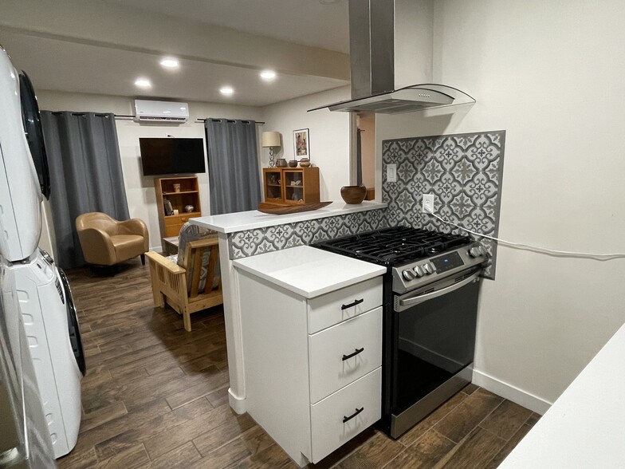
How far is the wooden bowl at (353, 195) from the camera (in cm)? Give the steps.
Edges: (340, 194), (366, 194)
Real span ≈ 17.6 cm
Span in the image = 366 − 340 = 26 px
Focal length ≈ 360 px
Depth = focal length × real span / span in the image = 360 × 17.6 / 26 = 243.7 cm
